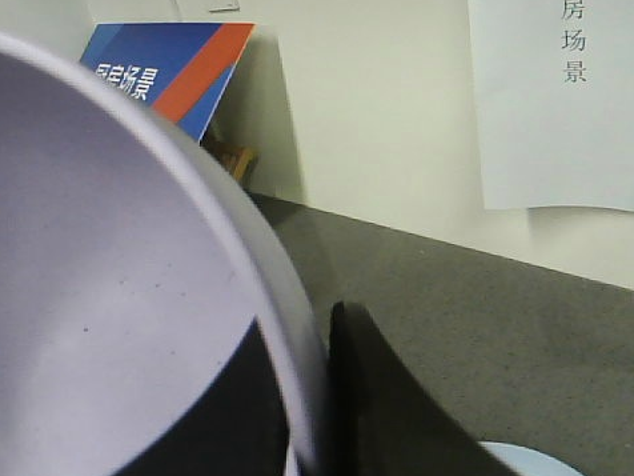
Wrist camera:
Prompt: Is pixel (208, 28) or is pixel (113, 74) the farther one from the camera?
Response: Pixel (113, 74).

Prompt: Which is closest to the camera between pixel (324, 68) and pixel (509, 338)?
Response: Pixel (509, 338).

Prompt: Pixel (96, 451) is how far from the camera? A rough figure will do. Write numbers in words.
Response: One hundred sixty-seven millimetres.

